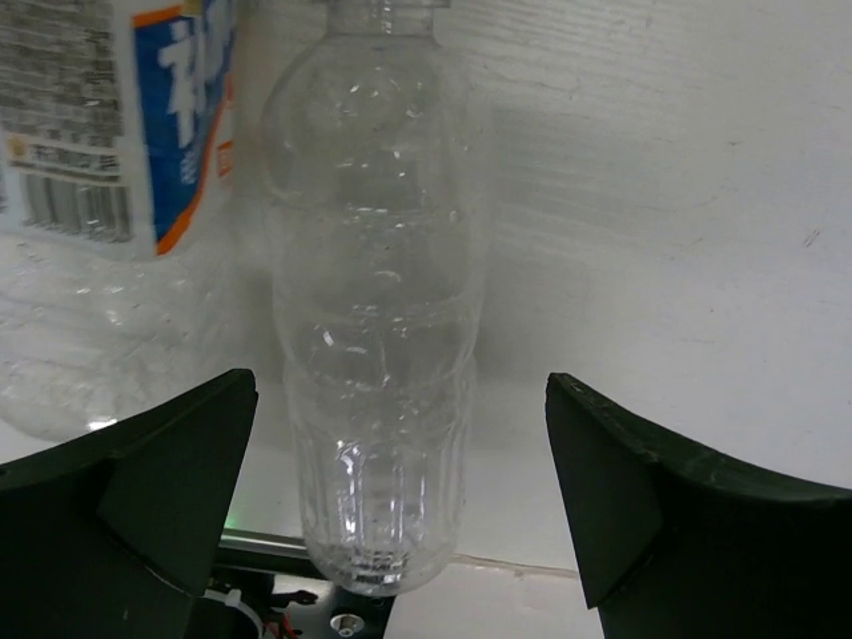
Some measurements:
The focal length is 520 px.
**Question for the scene: gripper goes 0.04 metres ahead in its facing direction — is the bottle near (x=374, y=123) still beyond it?
[A] Yes
[B] No**
A

**Please report the left/right offset of the bottle near (x=374, y=123) from the gripper.**
left: 0.008 metres

